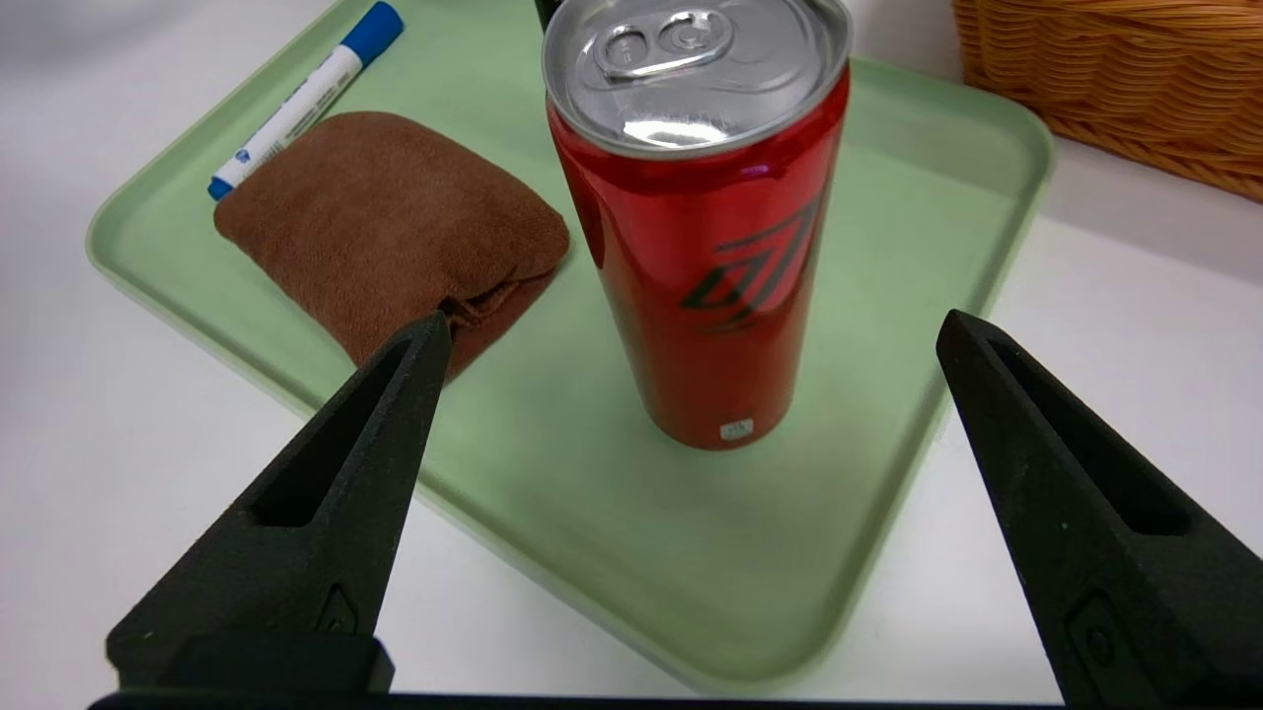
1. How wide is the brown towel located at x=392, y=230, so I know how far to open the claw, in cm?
11.3 cm
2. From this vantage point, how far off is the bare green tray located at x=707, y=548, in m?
0.216 m
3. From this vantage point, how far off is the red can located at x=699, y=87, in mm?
107 mm
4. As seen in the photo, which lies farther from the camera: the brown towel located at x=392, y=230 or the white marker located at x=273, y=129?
The white marker
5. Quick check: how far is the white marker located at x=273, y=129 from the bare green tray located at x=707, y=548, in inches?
11.5 in
